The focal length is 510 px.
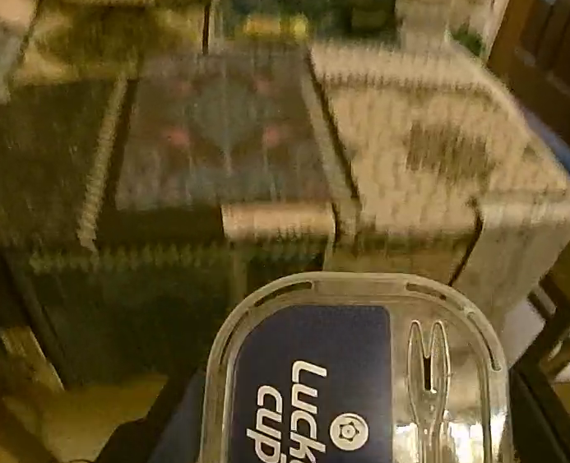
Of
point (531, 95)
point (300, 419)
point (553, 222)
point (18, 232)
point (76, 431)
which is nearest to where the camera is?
point (300, 419)

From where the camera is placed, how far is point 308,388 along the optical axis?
0.347ft

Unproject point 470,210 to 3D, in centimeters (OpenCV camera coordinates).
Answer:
(15.3, -1.8, 40.1)

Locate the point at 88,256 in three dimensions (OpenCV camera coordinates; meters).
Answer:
(-0.145, 0.017, 0.352)

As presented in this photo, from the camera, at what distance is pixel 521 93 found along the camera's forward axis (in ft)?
6.50

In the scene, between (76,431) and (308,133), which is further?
(76,431)

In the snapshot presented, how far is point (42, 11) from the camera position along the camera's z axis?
0.55 meters

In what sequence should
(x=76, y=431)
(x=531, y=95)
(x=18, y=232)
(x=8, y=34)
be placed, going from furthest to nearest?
(x=531, y=95), (x=76, y=431), (x=8, y=34), (x=18, y=232)

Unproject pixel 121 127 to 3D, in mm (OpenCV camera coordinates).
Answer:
(-152, -94, 442)

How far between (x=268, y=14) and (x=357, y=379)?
0.61 metres

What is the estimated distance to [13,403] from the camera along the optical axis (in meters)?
0.89

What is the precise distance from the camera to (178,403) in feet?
0.33

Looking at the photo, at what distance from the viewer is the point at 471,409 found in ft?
0.33

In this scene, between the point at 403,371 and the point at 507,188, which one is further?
the point at 507,188

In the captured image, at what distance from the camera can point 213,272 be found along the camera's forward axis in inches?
15.15

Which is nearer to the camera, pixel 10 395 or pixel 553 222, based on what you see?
pixel 553 222

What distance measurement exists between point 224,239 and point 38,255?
14.3cm

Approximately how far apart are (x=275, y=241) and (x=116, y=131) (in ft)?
0.62

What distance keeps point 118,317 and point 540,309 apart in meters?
0.96

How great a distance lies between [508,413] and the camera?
0.10 meters

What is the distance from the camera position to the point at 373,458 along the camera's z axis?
96 millimetres

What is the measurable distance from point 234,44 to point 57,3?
0.813ft

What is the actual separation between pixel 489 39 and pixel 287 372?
1.18 meters
